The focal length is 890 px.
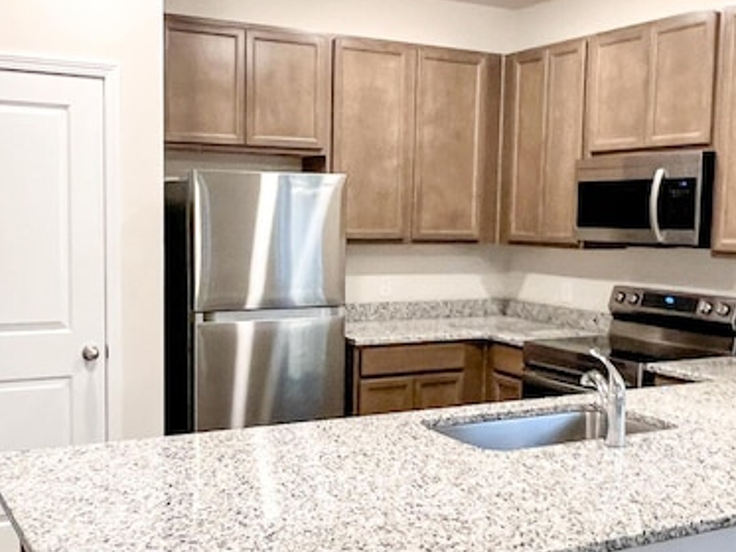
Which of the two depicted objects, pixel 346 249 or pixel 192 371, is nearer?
pixel 192 371

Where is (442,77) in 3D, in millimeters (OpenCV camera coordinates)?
(388, -1029, 4692)

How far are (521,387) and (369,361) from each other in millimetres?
725

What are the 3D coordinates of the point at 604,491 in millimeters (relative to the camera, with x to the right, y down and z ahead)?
(491, 449, 1857)

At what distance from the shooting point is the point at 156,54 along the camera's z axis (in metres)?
3.52

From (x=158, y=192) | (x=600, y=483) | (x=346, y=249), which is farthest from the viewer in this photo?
(x=346, y=249)

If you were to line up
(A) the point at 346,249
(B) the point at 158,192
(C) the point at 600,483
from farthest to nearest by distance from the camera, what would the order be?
(A) the point at 346,249 → (B) the point at 158,192 → (C) the point at 600,483

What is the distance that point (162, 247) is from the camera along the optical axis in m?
3.58

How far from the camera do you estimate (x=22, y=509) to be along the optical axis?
1.69 metres

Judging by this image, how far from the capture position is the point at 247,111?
4.15 m

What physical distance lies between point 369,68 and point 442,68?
435 mm

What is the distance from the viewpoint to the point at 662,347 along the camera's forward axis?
13.2 ft

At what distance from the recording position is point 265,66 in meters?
4.20

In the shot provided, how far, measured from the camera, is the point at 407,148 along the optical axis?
4590mm

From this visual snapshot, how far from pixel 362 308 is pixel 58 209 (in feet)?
6.25

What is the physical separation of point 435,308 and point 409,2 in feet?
5.45

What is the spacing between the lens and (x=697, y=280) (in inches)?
163

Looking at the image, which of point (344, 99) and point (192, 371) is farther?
point (344, 99)

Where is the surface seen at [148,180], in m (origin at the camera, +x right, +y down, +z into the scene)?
(-0.87, -0.38, 3.53)

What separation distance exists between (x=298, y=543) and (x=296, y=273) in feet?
7.81

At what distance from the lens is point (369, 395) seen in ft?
13.8

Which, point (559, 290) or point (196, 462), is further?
point (559, 290)

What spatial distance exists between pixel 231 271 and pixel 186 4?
1.37m
